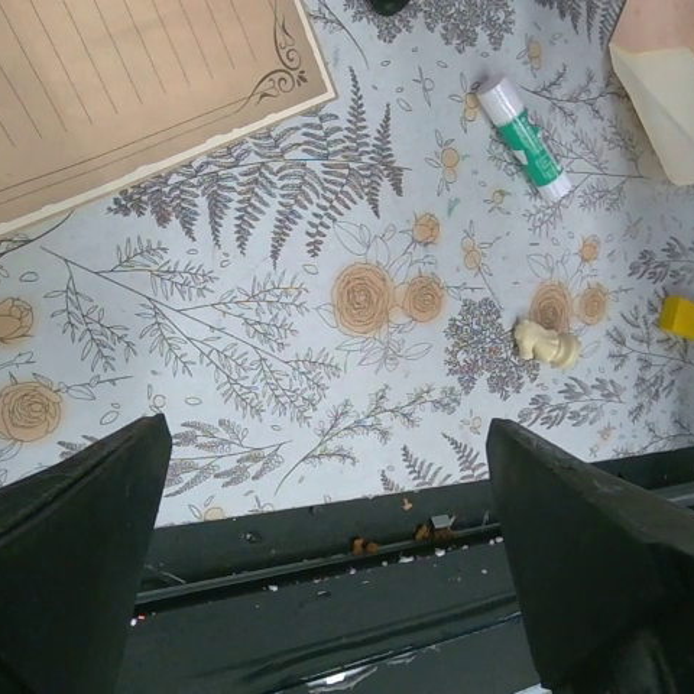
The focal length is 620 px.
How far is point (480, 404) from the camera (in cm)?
39.2
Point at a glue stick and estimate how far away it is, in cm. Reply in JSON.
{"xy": [499, 97], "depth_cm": 34.9}
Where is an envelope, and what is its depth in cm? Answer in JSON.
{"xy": [690, 49], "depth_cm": 44.9}
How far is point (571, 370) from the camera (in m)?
0.430
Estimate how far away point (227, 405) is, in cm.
31.1
